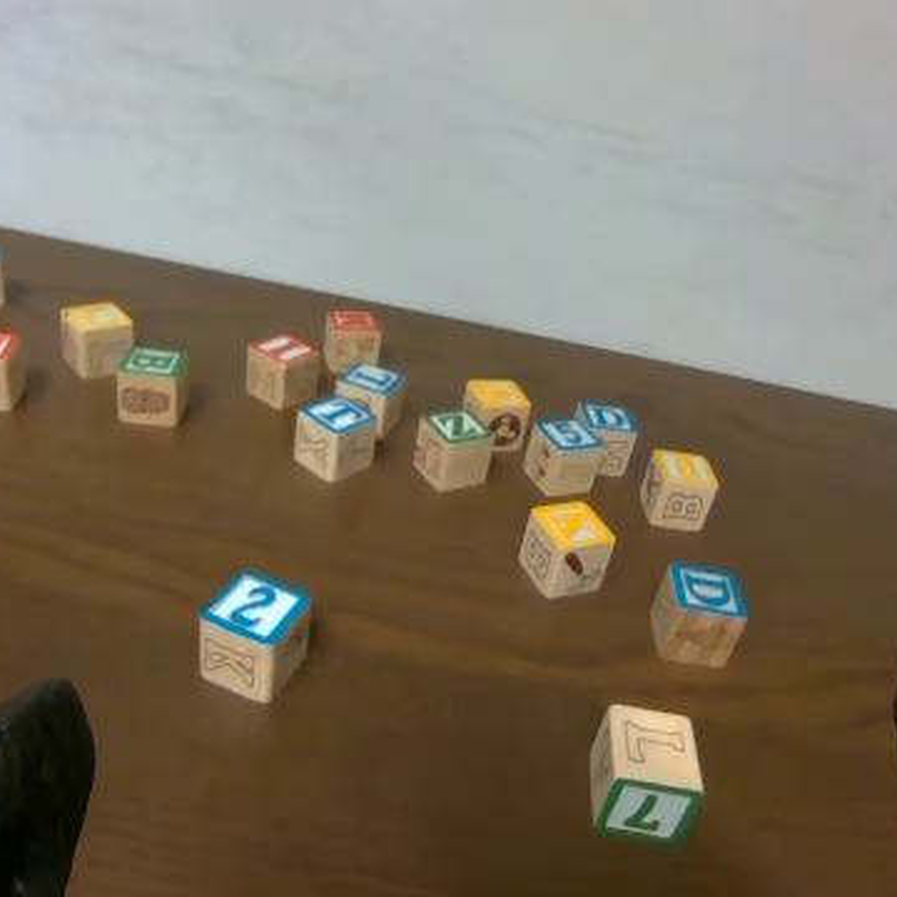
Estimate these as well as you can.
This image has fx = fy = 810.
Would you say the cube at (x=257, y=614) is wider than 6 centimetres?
no
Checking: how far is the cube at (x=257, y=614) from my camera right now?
approximately 0.287 metres
